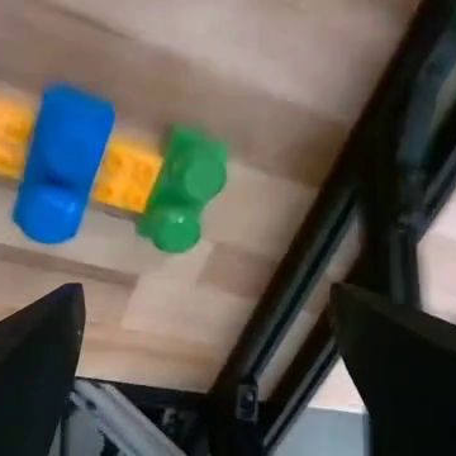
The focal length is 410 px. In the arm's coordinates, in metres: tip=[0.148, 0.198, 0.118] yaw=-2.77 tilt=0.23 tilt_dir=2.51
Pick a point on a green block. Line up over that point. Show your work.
Green block: pixel (193, 177)
Going straight down, the gripper lands at: (167, 148)
Offset right in the picture ≈ 0.011 m
Offset up in the picture ≈ -0.011 m
Picture right, in the arm's axes = (cos(yaw), sin(yaw)) = (cos(-2.77), sin(-2.77)) = (-0.932, -0.363)
Picture up, in the arm's axes = (-sin(yaw), cos(yaw)) = (0.363, -0.932)
Move = offset right · picture right + offset up · picture up = 0.011 · (-0.932, -0.363) + (-0.011) · (0.363, -0.932) = (-0.014, 0.006) m
New position = tip + move = (0.148, 0.198) + (-0.014, 0.006) = (0.134, 0.204) m
Length of the move = √((-0.014)² + 0.006²) = 0.015 m
Lined up before moving (within 0.02 m)? 0.015 < 0.02, so yes
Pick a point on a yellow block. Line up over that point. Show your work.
Yellow block: pixel (133, 160)
Going straight down, the gripper lands at: (167, 148)
Offset right in the picture ≈ -0.017 m
Offset up in the picture ≈ -0.003 m
Picture right, in the arm's axes = (cos(yaw), sin(yaw)) = (cos(-2.77), sin(-2.77)) = (-0.932, -0.363)
Picture up, in the arm's axes = (-sin(yaw), cos(yaw)) = (0.363, -0.932)
Move = offset right · picture right + offset up · picture up = -0.017 · (-0.932, -0.363) + (-0.003) · (0.363, -0.932) = (0.015, 0.009) m
New position = tip + move = (0.148, 0.198) + (0.015, 0.009) = (0.163, 0.207) m
Length of the move = √(0.015² + 0.009²) = 0.017 m
Lined up before moving (within 0.02 m)? 0.017 < 0.02, so yes
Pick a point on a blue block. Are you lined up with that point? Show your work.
Blue block: pixel (77, 115)
Going straight down, the gripper lands at: (167, 148)
Offset right in the picture ≈ -0.039 m
Offset up in the picture ≈ 0.026 m
Picture right, in the arm's axes = (cos(yaw), sin(yaw)) = (cos(-2.77), sin(-2.77)) = (-0.932, -0.363)
Picture up, in the arm's axes = (-sin(yaw), cos(yaw)) = (0.363, -0.932)
Move = offset right · picture right + offset up · picture up = -0.039 · (-0.932, -0.363) + 0.026 · (0.363, -0.932) = (0.046, -0.010) m
New position = tip + move = (0.148, 0.198) + (0.046, -0.010) = (0.194, 0.188) m
Length of the move = √(0.046² + (-0.010)²) = 0.047 m
Lined up (within 0.02 m)? 0.047 ≥ 0.02, so no
